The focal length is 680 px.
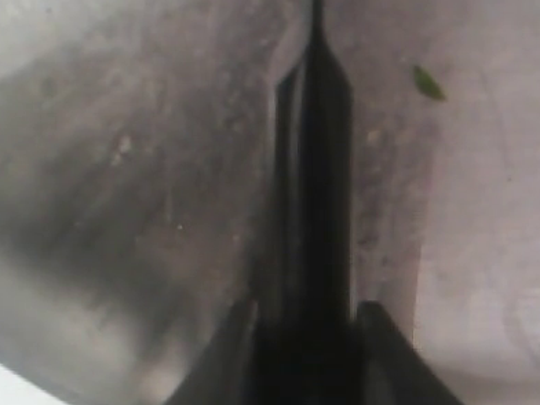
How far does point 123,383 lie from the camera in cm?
13.2

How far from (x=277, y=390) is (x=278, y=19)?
0.06 m

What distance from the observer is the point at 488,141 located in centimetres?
11.2

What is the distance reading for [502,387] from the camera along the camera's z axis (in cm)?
12.7

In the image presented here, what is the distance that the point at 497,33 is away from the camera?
107 millimetres

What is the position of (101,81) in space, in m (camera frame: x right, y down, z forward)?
(-0.028, -0.020, 0.114)

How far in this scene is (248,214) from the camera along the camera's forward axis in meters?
0.12

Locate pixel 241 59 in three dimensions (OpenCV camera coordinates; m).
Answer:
(-0.005, -0.023, 0.111)

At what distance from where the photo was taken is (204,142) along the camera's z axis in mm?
116

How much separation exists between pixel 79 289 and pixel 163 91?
0.04 meters

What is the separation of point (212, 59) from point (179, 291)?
4.2 cm

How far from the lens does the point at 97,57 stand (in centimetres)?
11.2

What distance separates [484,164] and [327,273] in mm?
32

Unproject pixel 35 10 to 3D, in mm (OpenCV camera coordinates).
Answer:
(-37, -30, 111)

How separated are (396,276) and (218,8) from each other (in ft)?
0.18

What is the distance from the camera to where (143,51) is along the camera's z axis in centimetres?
11.2

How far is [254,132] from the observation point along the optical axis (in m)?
0.11
